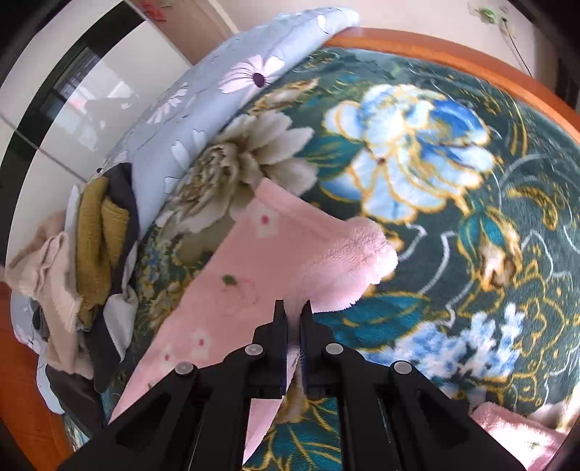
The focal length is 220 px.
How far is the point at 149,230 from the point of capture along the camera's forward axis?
0.318m

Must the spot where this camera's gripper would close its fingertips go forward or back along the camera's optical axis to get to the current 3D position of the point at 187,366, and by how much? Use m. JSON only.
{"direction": "back", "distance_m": 0.070}

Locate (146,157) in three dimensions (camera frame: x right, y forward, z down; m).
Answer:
(-0.245, 0.301, -0.153)

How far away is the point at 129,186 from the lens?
0.298 m

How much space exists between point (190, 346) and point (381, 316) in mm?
169

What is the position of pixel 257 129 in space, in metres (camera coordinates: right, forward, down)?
(-0.045, 0.280, -0.165)

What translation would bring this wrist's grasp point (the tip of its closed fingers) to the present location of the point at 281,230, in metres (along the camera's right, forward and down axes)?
(-0.007, 0.057, -0.049)

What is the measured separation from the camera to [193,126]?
286 mm

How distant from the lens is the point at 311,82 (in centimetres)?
27.8

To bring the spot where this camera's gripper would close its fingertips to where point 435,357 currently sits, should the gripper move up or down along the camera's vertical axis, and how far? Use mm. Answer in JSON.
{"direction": "down", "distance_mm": 37}

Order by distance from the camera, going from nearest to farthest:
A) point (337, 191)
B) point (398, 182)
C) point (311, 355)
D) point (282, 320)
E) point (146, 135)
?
1. point (311, 355)
2. point (282, 320)
3. point (398, 182)
4. point (337, 191)
5. point (146, 135)

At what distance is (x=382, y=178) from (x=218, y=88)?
1.022 ft

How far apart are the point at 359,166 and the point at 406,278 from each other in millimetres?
109

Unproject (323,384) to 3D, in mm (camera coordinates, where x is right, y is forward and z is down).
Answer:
(11, 61, 45)

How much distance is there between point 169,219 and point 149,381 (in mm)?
230

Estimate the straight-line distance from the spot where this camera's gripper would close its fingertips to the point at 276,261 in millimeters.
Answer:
57

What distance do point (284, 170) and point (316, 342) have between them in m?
0.188

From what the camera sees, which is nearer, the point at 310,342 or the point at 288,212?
the point at 310,342

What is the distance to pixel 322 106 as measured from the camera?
242mm

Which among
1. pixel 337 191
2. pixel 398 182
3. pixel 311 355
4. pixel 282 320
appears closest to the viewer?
pixel 311 355

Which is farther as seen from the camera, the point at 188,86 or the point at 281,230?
the point at 188,86

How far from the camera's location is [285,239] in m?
0.183

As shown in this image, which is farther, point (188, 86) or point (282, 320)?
point (188, 86)

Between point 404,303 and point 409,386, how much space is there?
9.3cm

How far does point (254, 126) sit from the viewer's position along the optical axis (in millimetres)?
286

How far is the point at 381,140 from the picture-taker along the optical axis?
0.185 m

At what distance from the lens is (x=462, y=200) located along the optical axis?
0.433 ft
